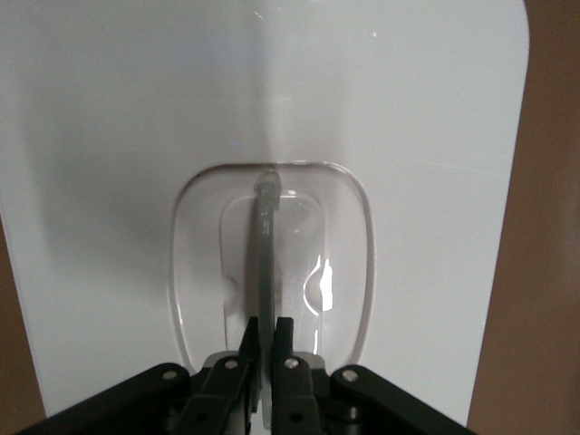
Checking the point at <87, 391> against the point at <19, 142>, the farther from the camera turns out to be the point at <87, 391>.
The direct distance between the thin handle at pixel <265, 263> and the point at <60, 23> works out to 0.155m.
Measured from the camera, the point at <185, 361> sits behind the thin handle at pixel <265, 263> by 0.054m.
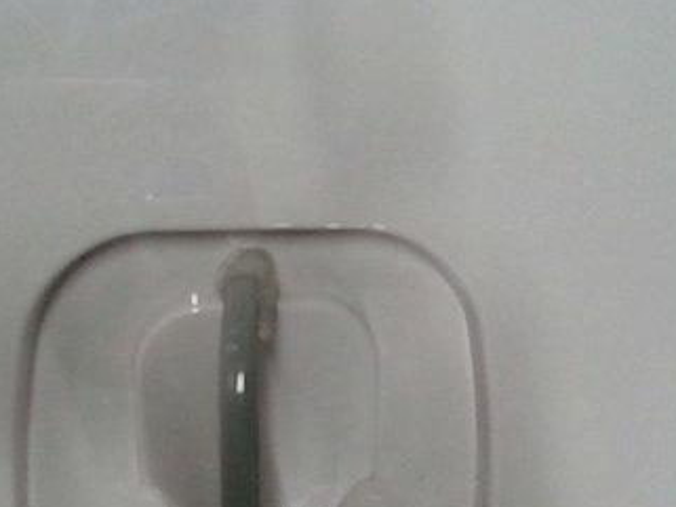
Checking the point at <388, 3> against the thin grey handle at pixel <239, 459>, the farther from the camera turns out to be the point at <388, 3>.
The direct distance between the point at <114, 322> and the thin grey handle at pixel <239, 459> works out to 0.050m.
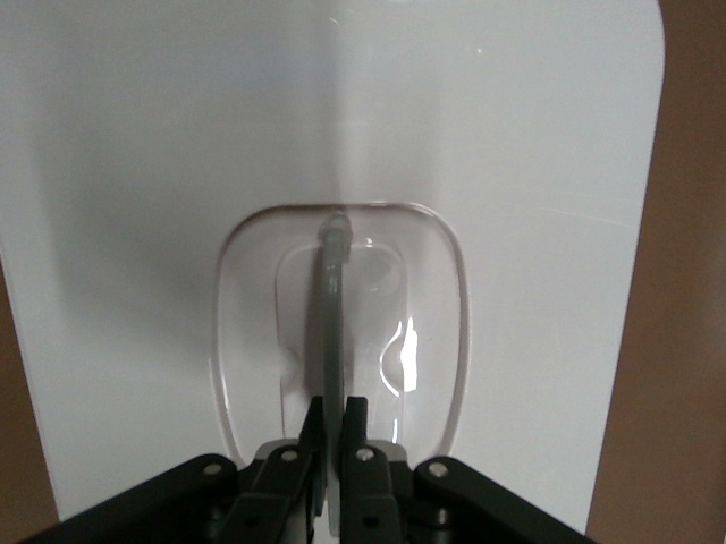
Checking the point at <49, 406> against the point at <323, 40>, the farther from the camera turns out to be the point at <49, 406>.
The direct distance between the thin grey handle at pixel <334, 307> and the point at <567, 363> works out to 0.136m.
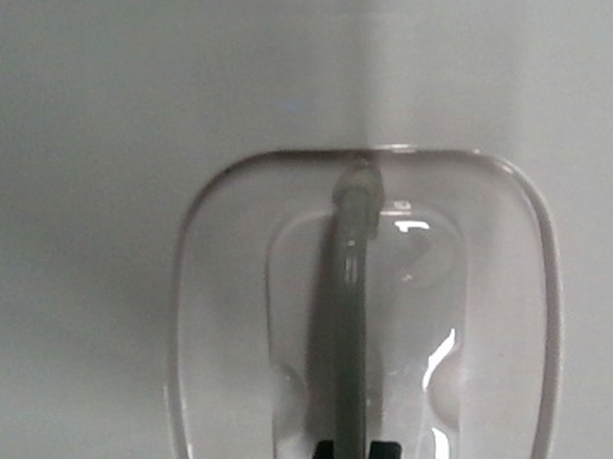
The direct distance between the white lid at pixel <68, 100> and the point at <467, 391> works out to 0.140m.
